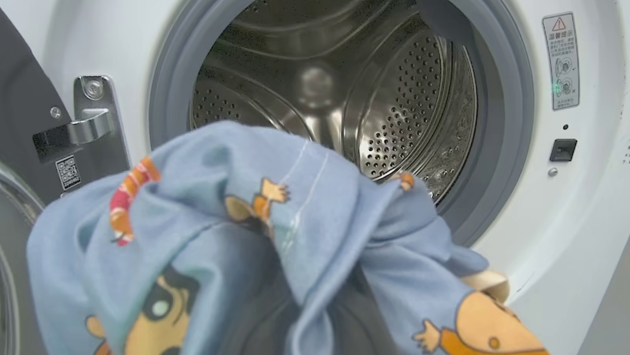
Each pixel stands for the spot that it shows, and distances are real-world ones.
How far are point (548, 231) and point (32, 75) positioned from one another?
461 millimetres

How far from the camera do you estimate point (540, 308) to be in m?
0.414

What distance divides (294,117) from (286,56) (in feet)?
0.352

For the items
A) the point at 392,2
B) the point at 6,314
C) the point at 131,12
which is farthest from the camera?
the point at 392,2

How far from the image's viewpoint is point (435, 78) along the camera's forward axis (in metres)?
0.667

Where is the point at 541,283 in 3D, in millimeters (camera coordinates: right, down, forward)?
(240, 113, 399)

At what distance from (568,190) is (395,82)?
36.3 cm

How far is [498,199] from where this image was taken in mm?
370

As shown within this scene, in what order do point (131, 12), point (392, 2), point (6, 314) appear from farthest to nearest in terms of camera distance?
point (392, 2) → point (131, 12) → point (6, 314)

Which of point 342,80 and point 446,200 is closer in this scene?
point 446,200

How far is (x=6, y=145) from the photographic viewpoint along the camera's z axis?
8.50 inches

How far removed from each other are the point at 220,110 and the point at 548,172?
0.513m

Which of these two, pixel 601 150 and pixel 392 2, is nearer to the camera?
pixel 601 150

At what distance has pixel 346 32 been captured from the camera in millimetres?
604

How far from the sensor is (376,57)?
2.078 ft

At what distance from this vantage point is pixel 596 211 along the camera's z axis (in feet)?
1.197

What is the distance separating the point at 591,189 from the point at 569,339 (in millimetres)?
201

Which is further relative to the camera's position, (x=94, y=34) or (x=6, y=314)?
(x=94, y=34)

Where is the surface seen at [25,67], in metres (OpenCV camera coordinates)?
(-0.174, -0.066, 0.222)

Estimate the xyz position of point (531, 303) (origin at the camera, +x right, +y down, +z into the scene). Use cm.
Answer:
(23.5, 13.7, 40.9)

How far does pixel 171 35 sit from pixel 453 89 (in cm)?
53.8

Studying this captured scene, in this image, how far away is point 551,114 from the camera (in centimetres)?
33.8

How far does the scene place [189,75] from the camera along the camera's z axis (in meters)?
0.296
